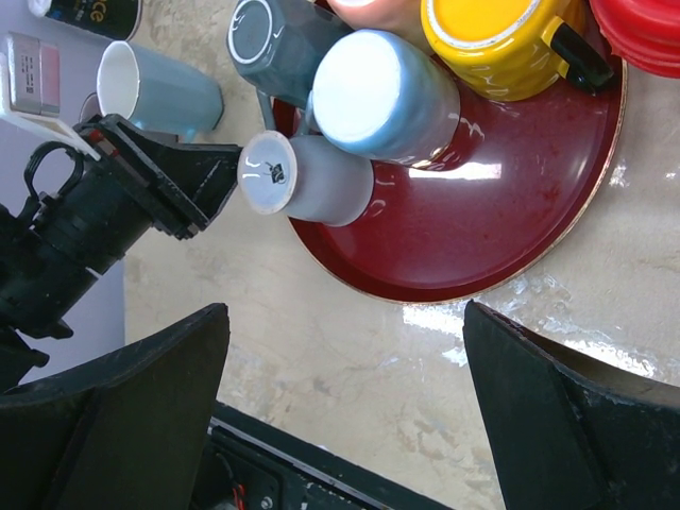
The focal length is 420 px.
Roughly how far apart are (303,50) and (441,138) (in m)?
0.122

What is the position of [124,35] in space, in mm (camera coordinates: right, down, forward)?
(-316, -320, 584)

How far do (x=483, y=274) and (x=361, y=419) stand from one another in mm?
195

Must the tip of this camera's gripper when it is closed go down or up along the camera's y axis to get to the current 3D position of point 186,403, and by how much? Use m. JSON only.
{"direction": "down", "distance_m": 0.020}

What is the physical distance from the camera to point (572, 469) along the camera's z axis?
0.076 meters

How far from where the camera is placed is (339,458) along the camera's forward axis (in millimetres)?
439

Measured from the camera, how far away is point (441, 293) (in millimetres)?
343

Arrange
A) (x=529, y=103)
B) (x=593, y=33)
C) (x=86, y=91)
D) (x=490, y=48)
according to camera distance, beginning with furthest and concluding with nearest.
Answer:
(x=86, y=91)
(x=529, y=103)
(x=593, y=33)
(x=490, y=48)

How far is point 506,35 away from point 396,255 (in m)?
0.194

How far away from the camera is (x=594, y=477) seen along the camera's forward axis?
0.070 metres

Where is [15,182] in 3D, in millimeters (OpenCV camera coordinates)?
(-450, -107, 558)

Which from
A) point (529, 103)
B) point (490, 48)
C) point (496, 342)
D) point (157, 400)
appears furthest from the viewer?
point (529, 103)

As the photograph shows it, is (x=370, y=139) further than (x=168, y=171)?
No

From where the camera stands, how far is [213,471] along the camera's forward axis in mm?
503

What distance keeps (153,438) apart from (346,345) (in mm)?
335

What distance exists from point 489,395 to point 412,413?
283 mm

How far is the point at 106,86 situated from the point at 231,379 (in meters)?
0.363

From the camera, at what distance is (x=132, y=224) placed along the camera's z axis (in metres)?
0.292

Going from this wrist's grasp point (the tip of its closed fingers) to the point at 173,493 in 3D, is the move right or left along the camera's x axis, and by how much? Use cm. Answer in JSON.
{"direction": "left", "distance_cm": 4.2}

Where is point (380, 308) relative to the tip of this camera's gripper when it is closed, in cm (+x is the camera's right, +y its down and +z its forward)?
(3.2, 2.6, 24.5)

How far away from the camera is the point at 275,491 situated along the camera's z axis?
18.97 inches

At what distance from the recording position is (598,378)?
78mm

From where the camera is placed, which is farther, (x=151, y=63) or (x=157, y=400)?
(x=151, y=63)

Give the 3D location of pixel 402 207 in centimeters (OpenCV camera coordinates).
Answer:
(4.7, -4.7, 37.0)

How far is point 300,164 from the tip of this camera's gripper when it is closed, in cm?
18.3

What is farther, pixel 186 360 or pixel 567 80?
pixel 567 80

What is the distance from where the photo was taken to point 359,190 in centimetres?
35.9
